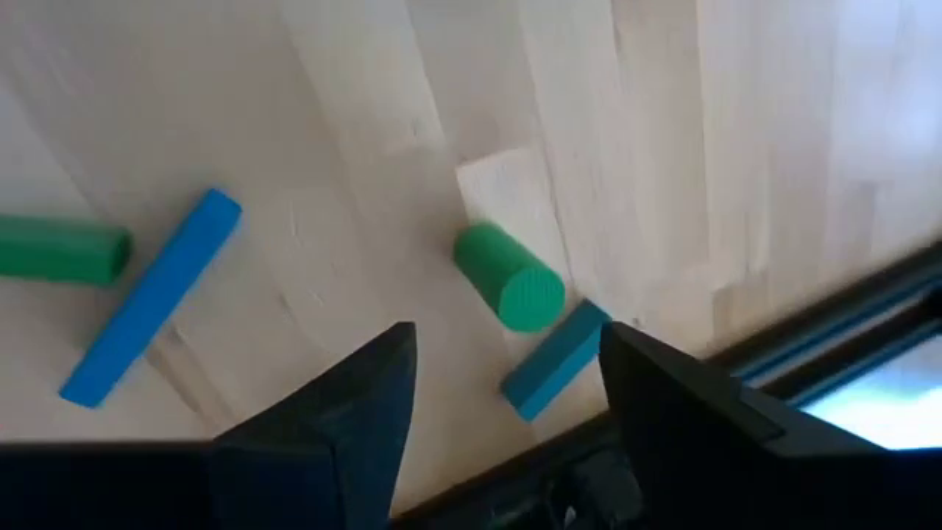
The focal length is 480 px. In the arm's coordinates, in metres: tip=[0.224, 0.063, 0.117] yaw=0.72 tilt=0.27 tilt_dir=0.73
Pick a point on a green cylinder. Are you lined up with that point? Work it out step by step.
Green cylinder: at (507, 277)
Spot straight below the gripper: (421, 212)
Gap right in the image ≈ 0.024 m
Gap up in the image ≈ -0.014 m
Image right, in the arm's axes = (cos(yaw), sin(yaw)) = (cos(0.72), sin(0.72)) = (0.752, 0.659)
Image up, in the arm's axes = (-sin(yaw), cos(yaw)) = (-0.659, 0.752)
Move = gap right × image right + gap up × image up = 0.024 × (0.752, 0.659) + (-0.014) × (-0.659, 0.752) = (0.027, 0.005) m
Target = tip + move = (0.224, 0.063) + (0.027, 0.005) = (0.251, 0.068) m
Length of the move = √(0.027² + 0.005²) = 0.027 m
Lined up (within 0.02 m)? 0.027 ≥ 0.02, so no
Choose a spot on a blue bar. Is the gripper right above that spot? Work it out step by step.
Blue bar: at (147, 318)
Spot straight below the gripper: (421, 212)
Gap right in the image ≈ -0.108 m
Gap up in the image ≈ -0.025 m
Image right, in the arm's axes = (cos(yaw), sin(yaw)) = (cos(0.72), sin(0.72)) = (0.752, 0.659)
Image up, in the arm's axes = (-sin(yaw), cos(yaw)) = (-0.659, 0.752)
Move = gap right × image right + gap up × image up = -0.108 × (0.752, 0.659) + (-0.025) × (-0.659, 0.752) = (-0.065, -0.090) m
Target = tip + move = (0.224, 0.063) + (-0.065, -0.090) = (0.159, -0.027) m
Length of the move = √((-0.065)² + (-0.090)²) = 0.111 m
Lined up (within 0.02 m)? 0.111 ≥ 0.02, so no
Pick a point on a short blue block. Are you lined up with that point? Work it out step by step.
Short blue block: at (557, 358)
Spot straight below the gripper: (421, 212)
Gap right in the image ≈ 0.070 m
Gap up in the image ≈ -0.084 m
Image right, in the arm's axes = (cos(yaw), sin(yaw)) = (cos(0.72), sin(0.72)) = (0.752, 0.659)
Image up, in the arm's axes = (-sin(yaw), cos(yaw)) = (-0.659, 0.752)
Move = gap right × image right + gap up × image up = 0.070 × (0.752, 0.659) + (-0.084) × (-0.659, 0.752) = (0.108, -0.017) m
Target = tip + move = (0.224, 0.063) + (0.108, -0.017) = (0.332, 0.046) m
Length of the move = √(0.108² + (-0.017)²) = 0.109 m
Lined up (within 0.02 m)? 0.109 ≥ 0.02, so no
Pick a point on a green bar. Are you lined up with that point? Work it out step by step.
Green bar: at (61, 246)
Spot straight below the gripper: (421, 212)
Gap right in the image ≈ -0.131 m
Gap up in the image ≈ 0.003 m
Image right, in the arm's axes = (cos(yaw), sin(yaw)) = (cos(0.72), sin(0.72)) = (0.752, 0.659)
Image up, in the arm's axes = (-sin(yaw), cos(yaw)) = (-0.659, 0.752)
Move = gap right × image right + gap up × image up = -0.131 × (0.752, 0.659) + 0.003 × (-0.659, 0.752) = (-0.100, -0.084) m
Target = tip + move = (0.224, 0.063) + (-0.100, -0.084) = (0.124, -0.021) m
Length of the move = √((-0.100)² + (-0.084)²) = 0.131 m
Lined up (within 0.02 m)? 0.131 ≥ 0.02, so no
